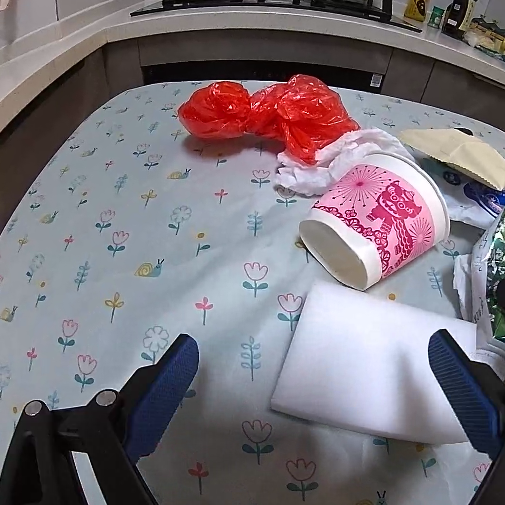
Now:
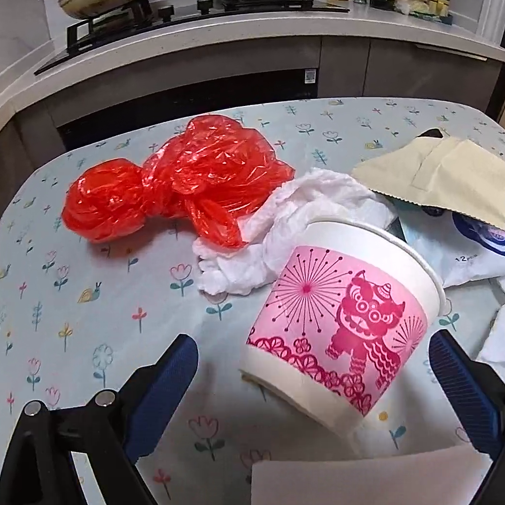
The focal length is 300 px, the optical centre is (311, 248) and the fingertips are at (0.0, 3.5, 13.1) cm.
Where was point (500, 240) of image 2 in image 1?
[493, 208]
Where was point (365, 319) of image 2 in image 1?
[395, 205]
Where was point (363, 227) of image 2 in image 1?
[403, 160]
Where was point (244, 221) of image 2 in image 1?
[318, 150]
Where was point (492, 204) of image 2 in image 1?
[493, 176]
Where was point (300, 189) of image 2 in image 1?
[362, 138]
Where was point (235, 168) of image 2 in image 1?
[322, 111]
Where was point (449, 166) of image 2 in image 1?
[469, 148]
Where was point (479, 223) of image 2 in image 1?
[482, 192]
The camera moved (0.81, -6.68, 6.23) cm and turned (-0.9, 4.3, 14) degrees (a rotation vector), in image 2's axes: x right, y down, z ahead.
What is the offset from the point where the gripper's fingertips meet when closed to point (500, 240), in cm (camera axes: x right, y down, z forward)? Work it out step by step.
Match in image 1: (493, 208)
Lens distortion: too large to triangulate
Estimated depth ≈ 17.3 cm
Right of the camera ≈ 12.8 cm
Down from the camera ≈ -0.5 cm
From the fingertips = (right, down, depth) − fingertips = (12.8, -0.5, 17.3) − (0.0, 3.5, 13.1) = (12.8, -4.0, 4.2) cm
Is that point where the fingertips would close? no
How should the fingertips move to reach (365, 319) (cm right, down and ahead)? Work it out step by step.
Match in image 1: (395, 205)
Lens distortion: small
Without the rotation = (395, 205) rotated by (0.9, -4.3, -14) degrees = (358, 185)
Disparity in y = 185 − 319 = -134 px
Pixels from centre = 185 − 248 = -63 px
Depth = (focal length × move down − pixels from centre × move ahead) / disparity = (300 × (-6.68) − (-63) × 6.23) / (-134) = (-2004 − (-392.49)) / (-134) = -1611.51 / (-134) = 12.0 cm
Right of the camera ≈ 2.3 cm
Down from the camera ≈ 2.9 cm
From the fingertips = (right, down, depth) − fingertips = (2.3, 2.9, 12.0) − (0.0, 3.5, 13.1) = (2.3, -0.6, -1.1) cm
Is that point where the fingertips would close? maybe
